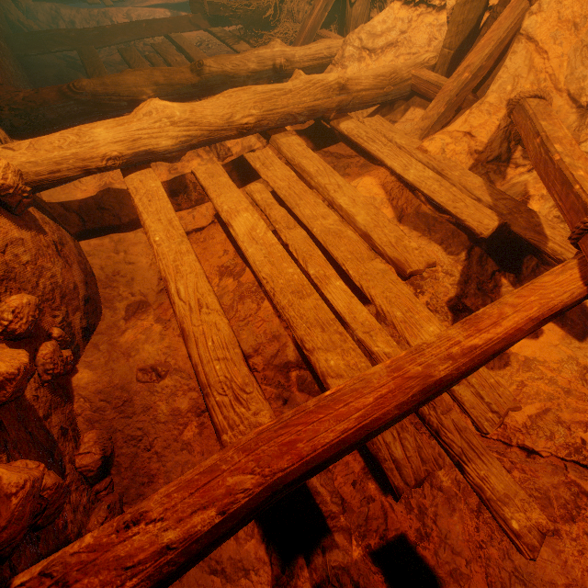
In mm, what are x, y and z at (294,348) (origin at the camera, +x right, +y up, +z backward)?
(3, -398, -2141)

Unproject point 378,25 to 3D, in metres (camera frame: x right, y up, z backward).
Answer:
(1.03, 3.25, -3.56)

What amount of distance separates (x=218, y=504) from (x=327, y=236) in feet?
5.22

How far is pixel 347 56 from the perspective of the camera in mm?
3582

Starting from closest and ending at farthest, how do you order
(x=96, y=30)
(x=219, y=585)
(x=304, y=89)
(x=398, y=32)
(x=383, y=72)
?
1. (x=219, y=585)
2. (x=304, y=89)
3. (x=383, y=72)
4. (x=398, y=32)
5. (x=96, y=30)

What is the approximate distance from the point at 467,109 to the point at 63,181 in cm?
353

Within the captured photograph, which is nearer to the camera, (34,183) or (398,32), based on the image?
(34,183)

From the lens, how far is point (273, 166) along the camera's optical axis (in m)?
2.54

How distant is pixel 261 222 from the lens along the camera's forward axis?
6.90ft

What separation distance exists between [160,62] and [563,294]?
16.9ft

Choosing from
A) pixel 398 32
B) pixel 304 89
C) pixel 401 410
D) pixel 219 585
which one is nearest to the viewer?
pixel 401 410

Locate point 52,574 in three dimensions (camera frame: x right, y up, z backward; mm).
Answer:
(-650, -757, -792)

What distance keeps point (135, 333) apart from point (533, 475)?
109 inches

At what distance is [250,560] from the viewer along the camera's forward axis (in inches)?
57.6

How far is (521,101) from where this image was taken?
7.63ft

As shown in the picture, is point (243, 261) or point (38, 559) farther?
point (243, 261)

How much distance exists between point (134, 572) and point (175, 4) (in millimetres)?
10738

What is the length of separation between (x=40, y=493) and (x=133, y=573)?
2.13ft

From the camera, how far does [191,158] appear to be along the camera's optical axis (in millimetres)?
3422

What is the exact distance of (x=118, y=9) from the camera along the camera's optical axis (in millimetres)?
6668

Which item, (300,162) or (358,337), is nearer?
(358,337)

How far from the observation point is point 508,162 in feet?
8.43

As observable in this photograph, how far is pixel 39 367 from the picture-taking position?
1724 mm
